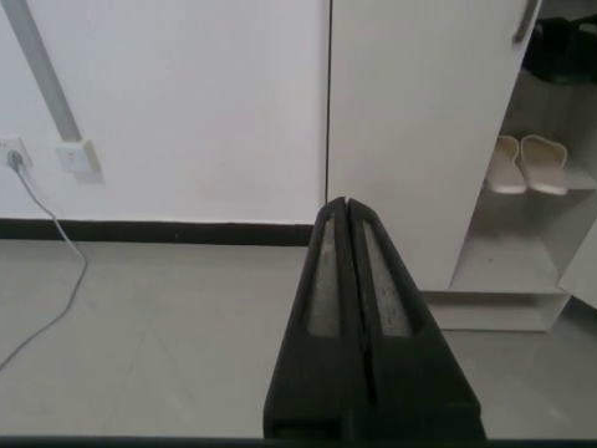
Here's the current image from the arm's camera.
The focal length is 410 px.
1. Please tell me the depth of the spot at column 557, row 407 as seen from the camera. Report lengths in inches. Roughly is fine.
35 inches.
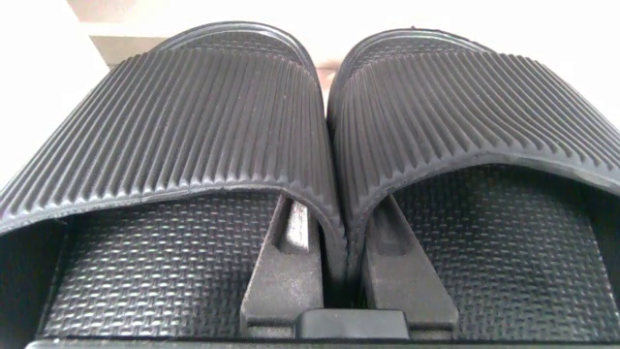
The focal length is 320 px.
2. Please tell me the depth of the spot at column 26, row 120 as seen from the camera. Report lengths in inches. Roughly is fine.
10 inches.
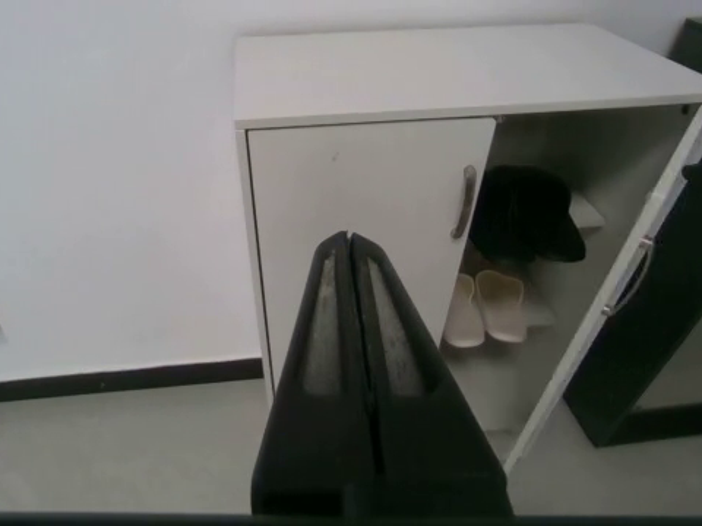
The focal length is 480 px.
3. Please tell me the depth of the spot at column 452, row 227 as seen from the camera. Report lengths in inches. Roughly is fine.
25 inches.
